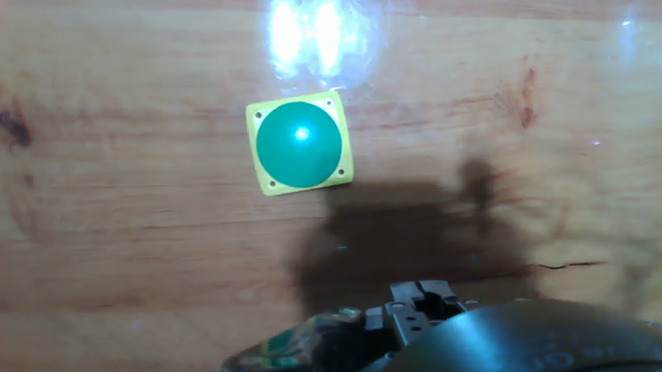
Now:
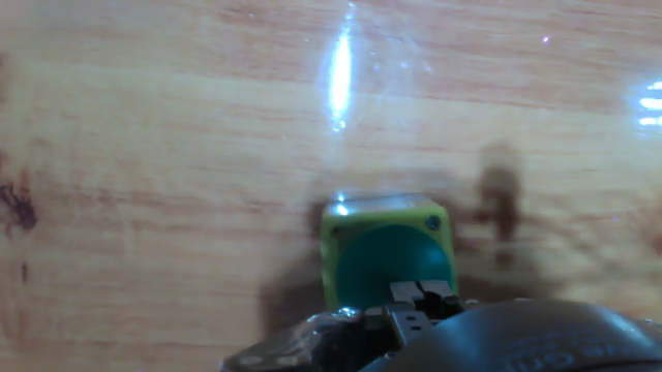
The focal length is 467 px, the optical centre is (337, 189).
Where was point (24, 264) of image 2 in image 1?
[27, 174]
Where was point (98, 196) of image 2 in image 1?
[78, 115]
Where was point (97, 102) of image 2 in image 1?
[68, 38]
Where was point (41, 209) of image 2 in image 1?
[34, 129]
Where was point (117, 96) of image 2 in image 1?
[82, 32]
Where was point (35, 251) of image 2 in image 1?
[34, 163]
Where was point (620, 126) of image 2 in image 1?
[485, 25]
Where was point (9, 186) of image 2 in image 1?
[6, 113]
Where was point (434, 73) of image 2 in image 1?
out of view
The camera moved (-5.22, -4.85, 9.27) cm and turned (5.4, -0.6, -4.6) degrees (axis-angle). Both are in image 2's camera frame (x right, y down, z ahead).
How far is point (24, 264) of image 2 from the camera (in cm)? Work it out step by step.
Same point in image 1: (27, 174)
Lens distortion: small
With the camera's turn undone = (27, 174) rotated by (-5.4, 0.6, 4.6) degrees = (35, 194)
Parallax in y = 194 - 264 = -70 px
Pixels from centre = 194 - 189 = 5 px
Depth = (focal length * move down - pixels from centre * move ahead) / parallax = (467 * (-4.85) - 5 * 9.27) / (-70) = (-2264.95 - 46.35) / (-70) = -2311.3 / (-70) = 33.0 cm
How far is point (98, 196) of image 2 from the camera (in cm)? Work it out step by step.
Same point in image 1: (78, 115)
Lens distortion: small
With the camera's turn undone = (78, 115) rotated by (-5.4, 0.6, 4.6) degrees = (92, 140)
Parallax in y = 140 - 196 = -56 px
Pixels from centre = 140 - 189 = -49 px
Depth = (focal length * move down - pixels from centre * move ahead) / parallax = (467 * (-4.85) - (-49) * 9.27) / (-56) = (-2264.95 - (-454.23)) / (-56) = -1810.72 / (-56) = 32.3 cm
